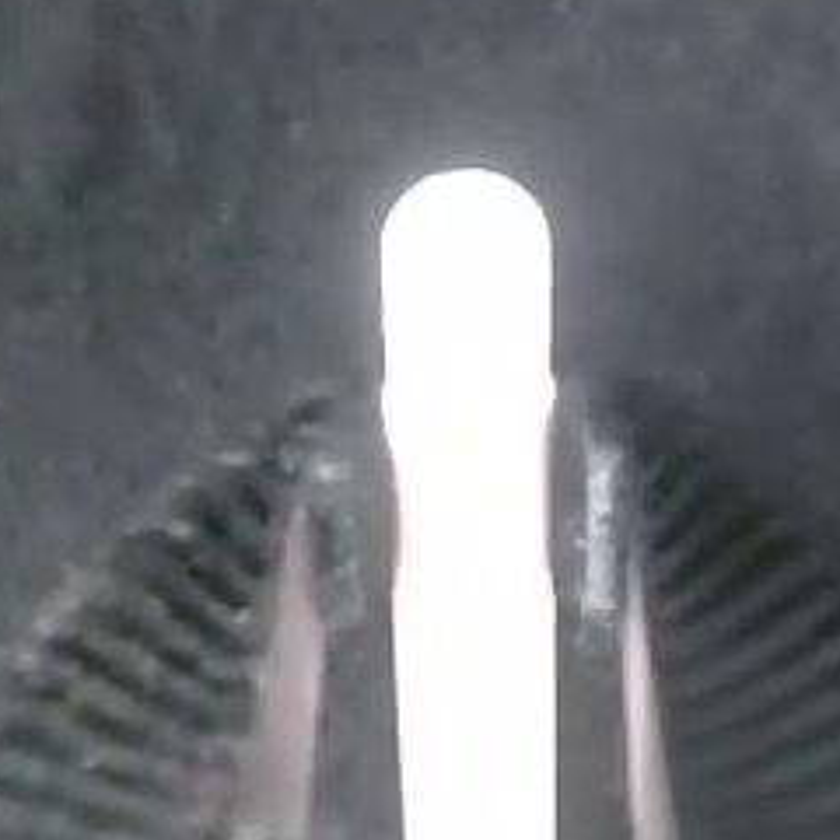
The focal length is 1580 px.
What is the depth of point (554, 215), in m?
0.115
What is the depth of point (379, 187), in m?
0.115
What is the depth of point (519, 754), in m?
0.129
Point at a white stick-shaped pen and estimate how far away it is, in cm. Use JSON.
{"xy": [470, 512], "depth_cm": 12.0}
